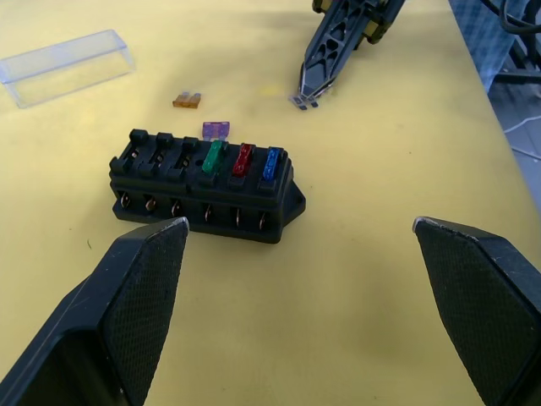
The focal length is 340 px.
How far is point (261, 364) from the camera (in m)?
0.13
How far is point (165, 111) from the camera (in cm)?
24.8
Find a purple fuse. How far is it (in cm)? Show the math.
Pixel: (215, 130)
Opposite edges: (202, 131), (228, 131)
Apparent size = 228 - 202 = 26 px
True size ≈ 1.8 cm
Depth = focal length * true size / apparent size = 340 * 1.8 / 26 = 23.5 cm
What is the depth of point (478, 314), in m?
0.07
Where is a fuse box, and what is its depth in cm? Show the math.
Pixel: (233, 190)
Opposite edges: (110, 173), (305, 199)
Apparent size = sqrt((305 - 110)^2 + (199 - 173)^2) = 197 px
True size ≈ 10.2 cm
Depth = focal length * true size / apparent size = 340 * 10.2 / 197 = 17.6 cm
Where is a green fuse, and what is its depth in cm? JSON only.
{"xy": [215, 156], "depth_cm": 16.8}
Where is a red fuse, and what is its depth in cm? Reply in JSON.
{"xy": [241, 168], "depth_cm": 16.3}
